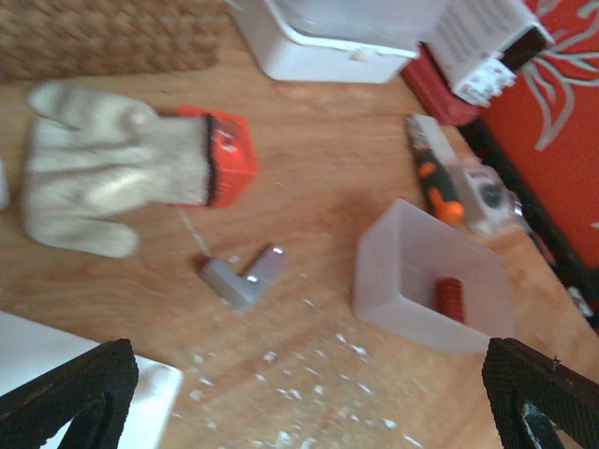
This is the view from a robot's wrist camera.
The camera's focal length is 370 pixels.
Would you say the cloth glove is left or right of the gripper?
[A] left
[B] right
A
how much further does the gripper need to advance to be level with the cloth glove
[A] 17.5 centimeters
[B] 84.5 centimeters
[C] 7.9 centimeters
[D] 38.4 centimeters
A
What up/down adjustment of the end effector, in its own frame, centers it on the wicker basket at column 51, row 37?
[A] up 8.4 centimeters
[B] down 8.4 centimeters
A
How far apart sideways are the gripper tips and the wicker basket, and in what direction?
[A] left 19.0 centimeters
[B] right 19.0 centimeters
A
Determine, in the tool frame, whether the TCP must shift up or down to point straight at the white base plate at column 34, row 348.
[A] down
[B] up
A
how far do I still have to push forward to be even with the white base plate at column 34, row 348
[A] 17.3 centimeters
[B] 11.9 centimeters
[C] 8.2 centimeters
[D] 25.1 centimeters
C
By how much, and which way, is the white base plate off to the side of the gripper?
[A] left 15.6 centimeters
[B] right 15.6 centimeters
A
